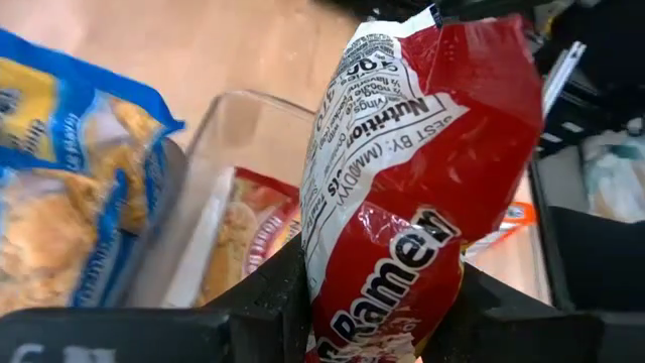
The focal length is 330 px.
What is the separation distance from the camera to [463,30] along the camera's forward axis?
6.6 centimetres

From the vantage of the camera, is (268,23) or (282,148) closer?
(282,148)

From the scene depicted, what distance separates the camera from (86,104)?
19.6 centimetres

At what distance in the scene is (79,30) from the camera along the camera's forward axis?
0.328 metres

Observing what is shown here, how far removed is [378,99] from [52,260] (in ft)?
0.624

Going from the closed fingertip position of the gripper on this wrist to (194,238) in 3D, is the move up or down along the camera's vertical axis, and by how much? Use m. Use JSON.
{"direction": "down", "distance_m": 0.029}

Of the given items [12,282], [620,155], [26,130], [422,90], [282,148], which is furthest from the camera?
[620,155]

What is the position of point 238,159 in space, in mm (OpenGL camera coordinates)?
(-91, 26, -339)

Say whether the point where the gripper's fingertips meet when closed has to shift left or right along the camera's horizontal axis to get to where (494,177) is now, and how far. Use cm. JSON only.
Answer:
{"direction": "right", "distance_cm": 2.0}

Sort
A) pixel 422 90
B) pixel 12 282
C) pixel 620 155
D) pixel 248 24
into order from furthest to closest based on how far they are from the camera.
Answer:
pixel 620 155 > pixel 248 24 > pixel 12 282 > pixel 422 90

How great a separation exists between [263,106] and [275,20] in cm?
14.6

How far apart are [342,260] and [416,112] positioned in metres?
0.033

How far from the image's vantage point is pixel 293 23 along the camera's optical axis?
452mm

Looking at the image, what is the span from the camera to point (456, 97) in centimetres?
5.9

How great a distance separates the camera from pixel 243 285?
2.64 inches

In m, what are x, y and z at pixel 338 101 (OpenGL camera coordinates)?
(0.003, 0.020, -0.077)

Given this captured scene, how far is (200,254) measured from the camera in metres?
0.284

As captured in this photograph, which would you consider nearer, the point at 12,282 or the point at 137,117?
the point at 12,282

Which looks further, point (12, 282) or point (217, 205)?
point (217, 205)

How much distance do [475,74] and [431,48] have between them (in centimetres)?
1.2

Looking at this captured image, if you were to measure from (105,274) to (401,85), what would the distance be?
200mm

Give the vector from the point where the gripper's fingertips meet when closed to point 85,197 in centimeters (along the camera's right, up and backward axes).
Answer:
(-14.6, 1.2, -7.3)

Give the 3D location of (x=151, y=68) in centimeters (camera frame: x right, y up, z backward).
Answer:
(-18.4, 12.4, -34.3)

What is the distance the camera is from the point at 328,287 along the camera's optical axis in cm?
7.2

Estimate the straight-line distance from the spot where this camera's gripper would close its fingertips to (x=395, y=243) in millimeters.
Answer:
49

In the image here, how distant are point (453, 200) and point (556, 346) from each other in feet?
0.084

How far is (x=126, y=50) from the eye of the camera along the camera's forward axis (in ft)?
1.114
